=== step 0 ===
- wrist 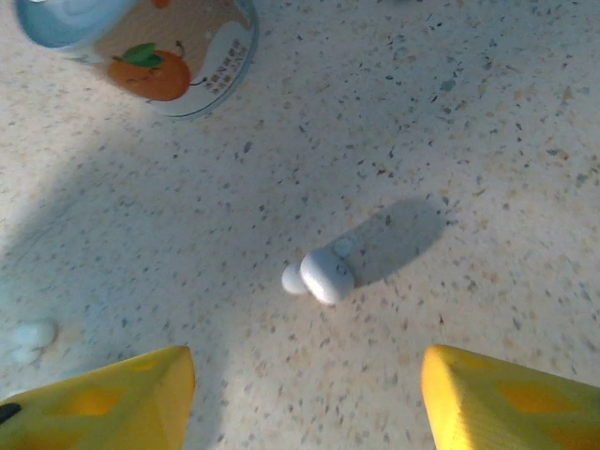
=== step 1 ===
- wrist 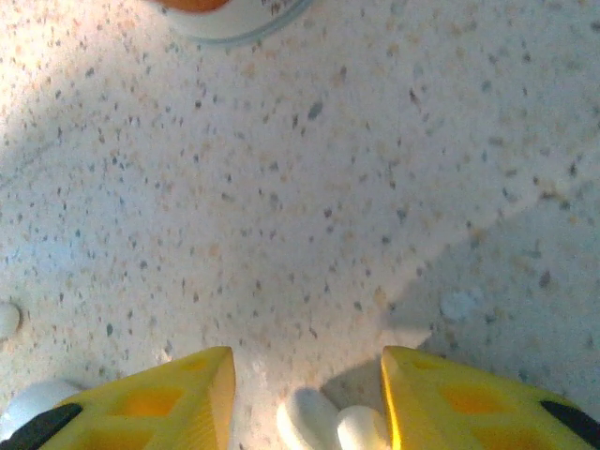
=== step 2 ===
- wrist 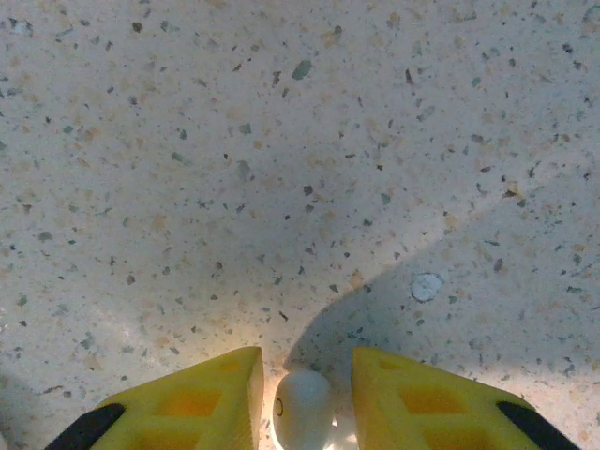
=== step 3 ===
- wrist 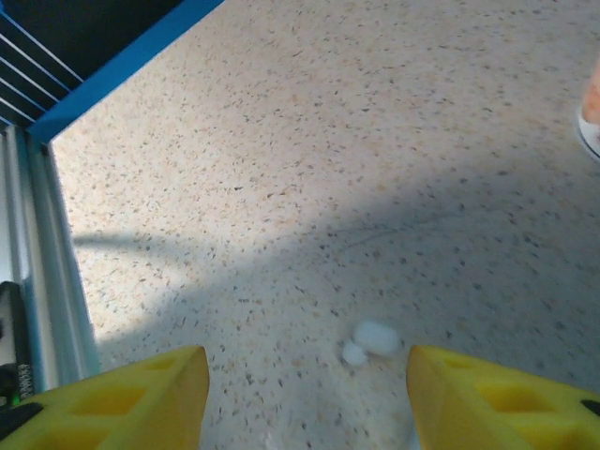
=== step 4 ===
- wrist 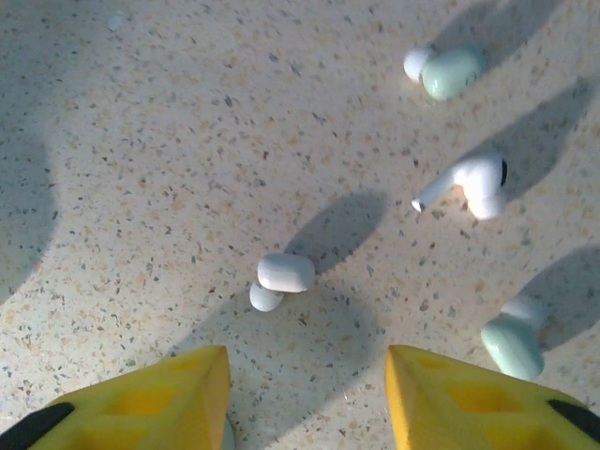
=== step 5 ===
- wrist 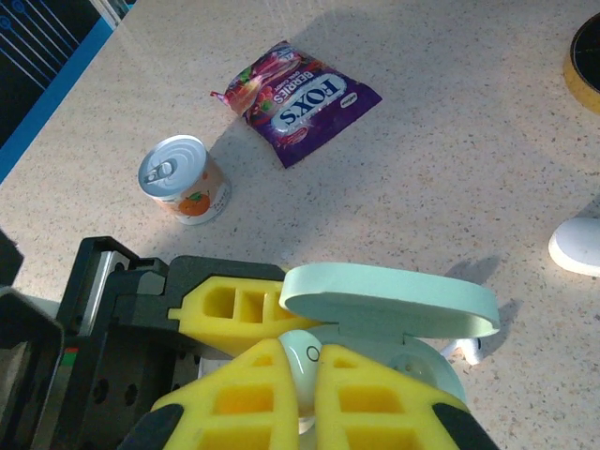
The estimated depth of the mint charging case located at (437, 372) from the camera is 4.3 in.
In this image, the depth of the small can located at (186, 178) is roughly 13.9 in.
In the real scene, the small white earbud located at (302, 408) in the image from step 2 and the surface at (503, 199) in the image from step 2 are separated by 2.9 in, point to point.
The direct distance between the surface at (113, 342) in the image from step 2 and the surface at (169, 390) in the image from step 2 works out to 1.5 in.
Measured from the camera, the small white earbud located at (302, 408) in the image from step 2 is 3.5 in away.
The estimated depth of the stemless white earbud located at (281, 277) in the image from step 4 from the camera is 5.5 in.
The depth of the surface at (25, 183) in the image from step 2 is 3.6 in.
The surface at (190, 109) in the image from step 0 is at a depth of 6.8 in.
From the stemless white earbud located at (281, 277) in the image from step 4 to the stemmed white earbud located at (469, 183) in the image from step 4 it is 2.9 in.
